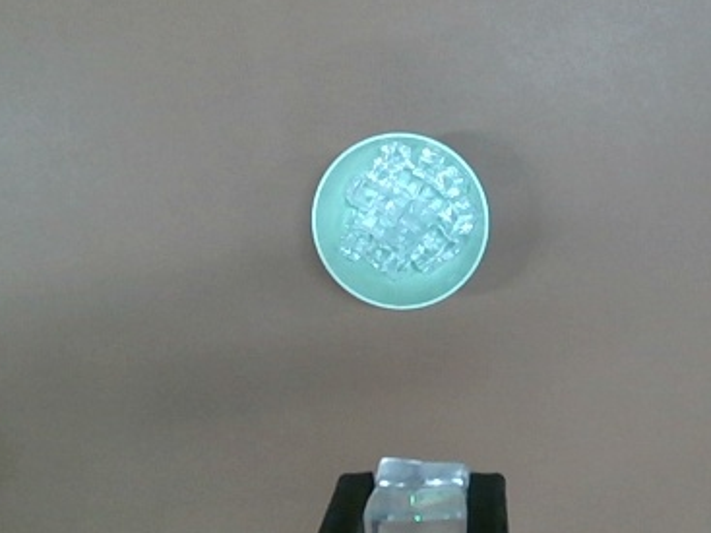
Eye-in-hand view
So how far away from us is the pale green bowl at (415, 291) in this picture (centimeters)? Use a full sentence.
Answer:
In this image, the depth of the pale green bowl at (415, 291) is roughly 59.1 centimeters.
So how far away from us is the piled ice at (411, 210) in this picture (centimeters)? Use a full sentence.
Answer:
In this image, the depth of the piled ice at (411, 210) is roughly 59.2 centimeters.
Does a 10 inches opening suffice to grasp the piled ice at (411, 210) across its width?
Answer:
yes
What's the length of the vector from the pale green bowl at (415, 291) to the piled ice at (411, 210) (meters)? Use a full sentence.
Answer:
The distance from the pale green bowl at (415, 291) to the piled ice at (411, 210) is 0.064 meters.
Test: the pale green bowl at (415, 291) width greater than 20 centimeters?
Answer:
no
